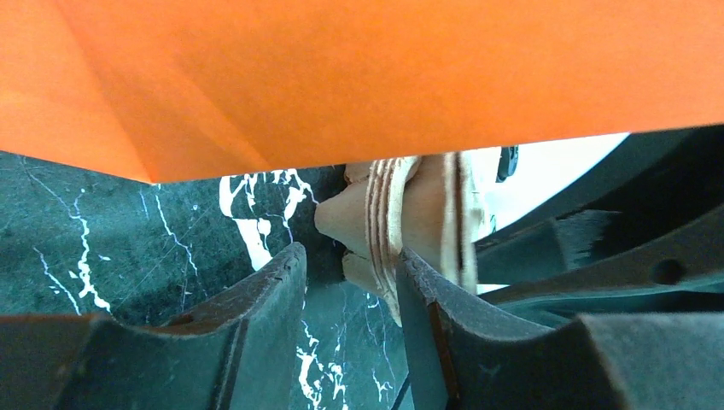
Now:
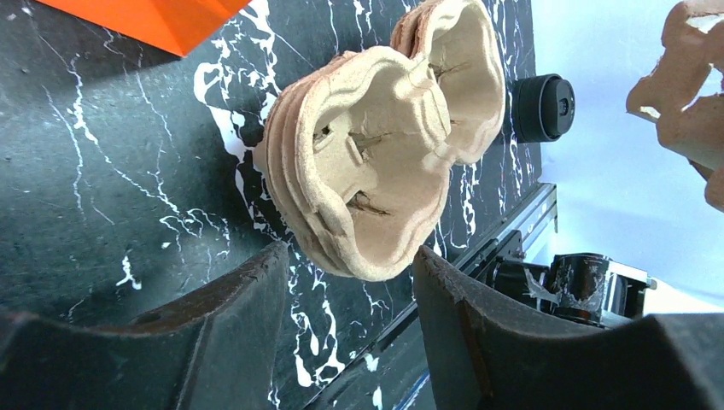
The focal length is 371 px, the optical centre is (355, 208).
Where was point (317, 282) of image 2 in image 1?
[337, 388]
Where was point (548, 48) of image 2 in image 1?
hidden
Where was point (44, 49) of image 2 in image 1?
[38, 192]
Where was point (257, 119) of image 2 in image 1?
[281, 221]
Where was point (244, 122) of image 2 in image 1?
[270, 229]
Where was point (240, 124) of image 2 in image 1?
[266, 232]
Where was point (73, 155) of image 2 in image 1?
hidden
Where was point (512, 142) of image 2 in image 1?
hidden
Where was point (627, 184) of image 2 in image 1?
hidden
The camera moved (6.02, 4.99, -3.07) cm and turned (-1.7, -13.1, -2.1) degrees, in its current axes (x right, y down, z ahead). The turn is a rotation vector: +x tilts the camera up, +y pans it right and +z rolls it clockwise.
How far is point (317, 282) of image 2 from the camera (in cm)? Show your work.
In image 1: (337, 388)
Lens distortion: small
Corrected for the turn = (337, 388) rotated by (1.7, 13.1, 2.1) degrees = (416, 378)
Shift in x = 416 - 317 = 99 px
Pixels from centre = 416 - 355 = 61 px
Depth = (focal length × move right - pixels from centre × move ahead) / shift = (371 × 6.02 - 61 × (-3.07)) / 99 = (2233.42 - (-187.27)) / 99 = 2420.69 / 99 = 24.5 cm
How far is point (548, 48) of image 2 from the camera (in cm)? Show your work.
In image 1: hidden, so can't triangulate
Depth ≈ 57.6 cm
